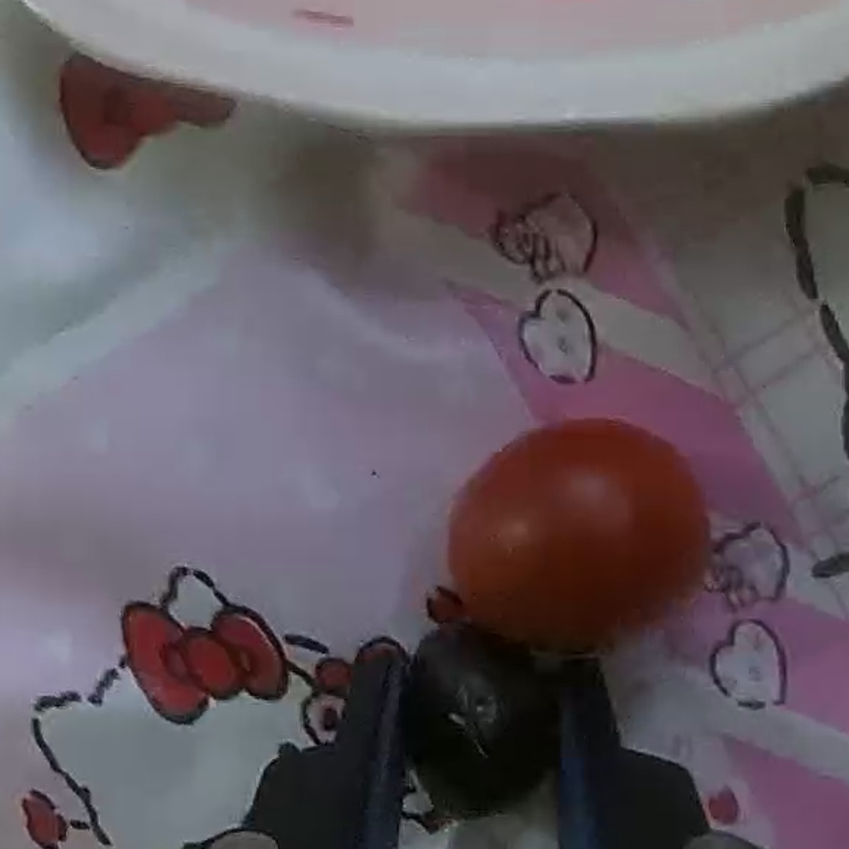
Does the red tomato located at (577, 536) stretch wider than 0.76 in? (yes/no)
Yes
